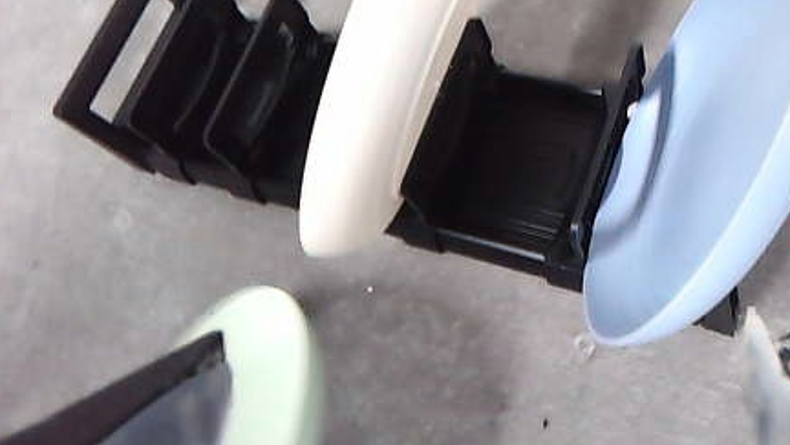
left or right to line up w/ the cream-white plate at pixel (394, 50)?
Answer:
left
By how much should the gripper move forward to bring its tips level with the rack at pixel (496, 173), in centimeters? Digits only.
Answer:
32.8
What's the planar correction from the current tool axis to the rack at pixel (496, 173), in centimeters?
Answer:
right by 0.2; down by 8.6
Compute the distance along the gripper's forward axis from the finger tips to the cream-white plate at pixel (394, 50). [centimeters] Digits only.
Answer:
19.5
